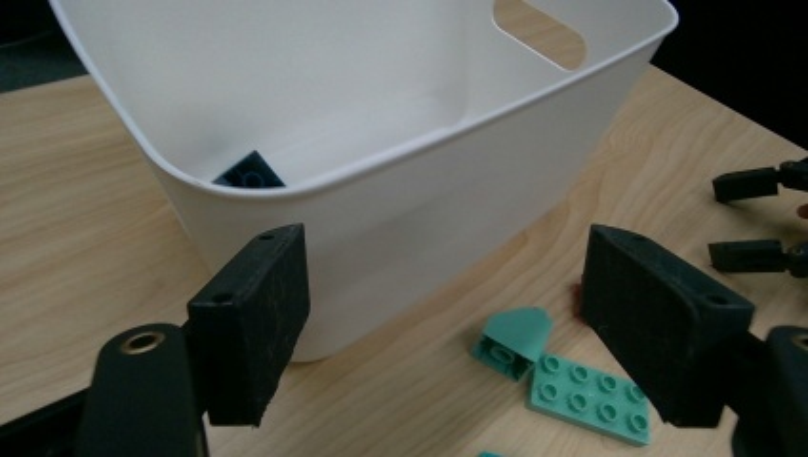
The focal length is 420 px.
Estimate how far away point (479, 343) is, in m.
0.237
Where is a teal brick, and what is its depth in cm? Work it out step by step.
Pixel: (593, 398)
Edge pixels: (534, 379), (646, 417)
Size in the image = sqrt((646 - 534)**2 + (417 - 379)**2) = 118 px
Real size ~ 6.0 cm
Distance from the camera = focal length * real size / size in the image = 420 * 6.0 / 118 = 21.4 cm
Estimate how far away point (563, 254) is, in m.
0.294
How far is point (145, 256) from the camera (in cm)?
25.6
